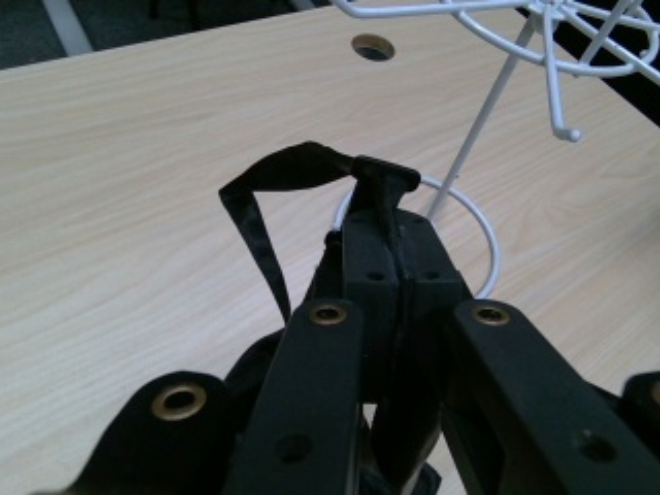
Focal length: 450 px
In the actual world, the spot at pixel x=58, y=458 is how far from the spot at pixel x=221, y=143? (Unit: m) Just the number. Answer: 0.253
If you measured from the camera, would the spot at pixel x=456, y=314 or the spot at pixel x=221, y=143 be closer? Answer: spot at pixel x=456, y=314
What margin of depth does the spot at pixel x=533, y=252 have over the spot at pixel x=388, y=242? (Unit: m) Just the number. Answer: 0.274
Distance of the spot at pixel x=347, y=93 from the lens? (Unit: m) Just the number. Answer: 0.449
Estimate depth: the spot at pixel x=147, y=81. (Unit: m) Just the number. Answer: 0.415
